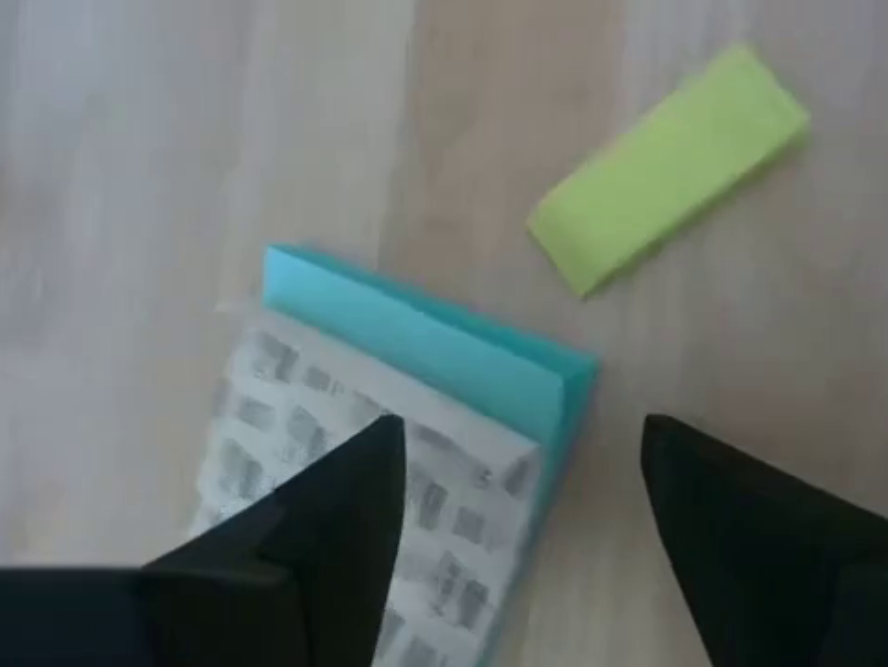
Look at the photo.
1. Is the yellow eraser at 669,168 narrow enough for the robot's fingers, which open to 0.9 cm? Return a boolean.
False
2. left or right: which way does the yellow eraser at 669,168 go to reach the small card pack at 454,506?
Left.
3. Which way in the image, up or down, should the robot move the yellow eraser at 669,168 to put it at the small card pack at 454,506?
Down.
